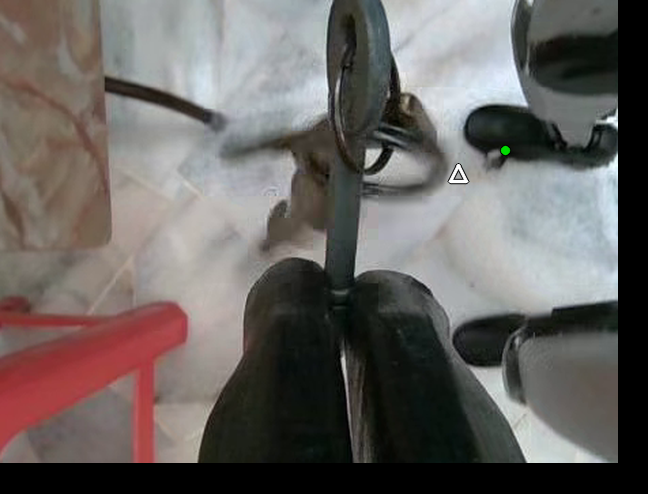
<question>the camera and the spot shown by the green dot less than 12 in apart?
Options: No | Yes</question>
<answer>No</answer>
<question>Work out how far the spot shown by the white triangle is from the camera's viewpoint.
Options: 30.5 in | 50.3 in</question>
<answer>30.5 in</answer>
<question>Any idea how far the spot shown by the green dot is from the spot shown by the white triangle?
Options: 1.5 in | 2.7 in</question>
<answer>2.7 in</answer>
